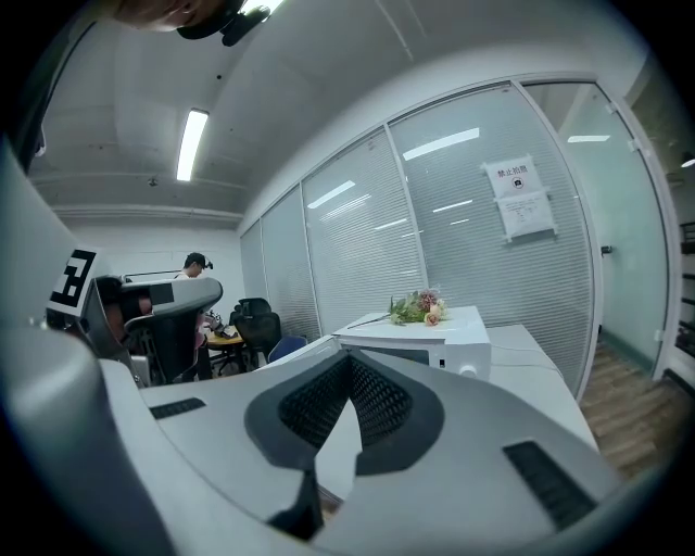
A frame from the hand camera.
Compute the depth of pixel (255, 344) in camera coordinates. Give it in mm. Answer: Close to 1491 mm.
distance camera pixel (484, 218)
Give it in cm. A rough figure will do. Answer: About 85 cm from the camera.
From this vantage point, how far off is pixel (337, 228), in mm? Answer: About 1598 mm.
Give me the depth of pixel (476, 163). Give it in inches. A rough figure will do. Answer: It's about 32 in away.
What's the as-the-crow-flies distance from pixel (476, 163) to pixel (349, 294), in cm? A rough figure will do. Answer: 149 cm or so.
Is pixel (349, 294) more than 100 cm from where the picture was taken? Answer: yes
